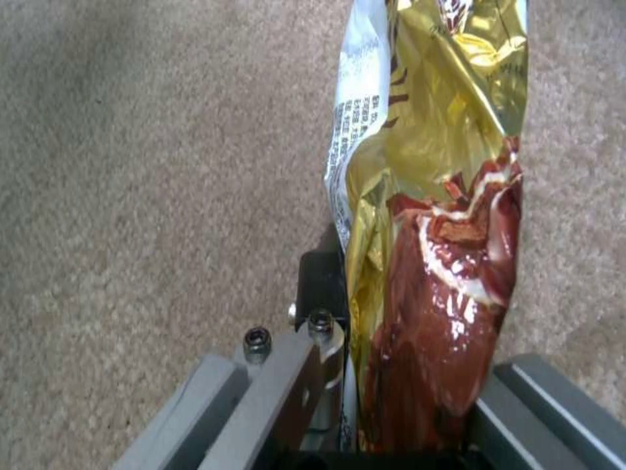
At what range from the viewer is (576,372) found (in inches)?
4.15

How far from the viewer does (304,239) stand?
132 millimetres

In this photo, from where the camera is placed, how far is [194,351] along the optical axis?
4.71 inches

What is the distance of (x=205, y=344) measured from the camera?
0.394 ft

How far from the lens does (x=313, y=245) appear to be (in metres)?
0.131
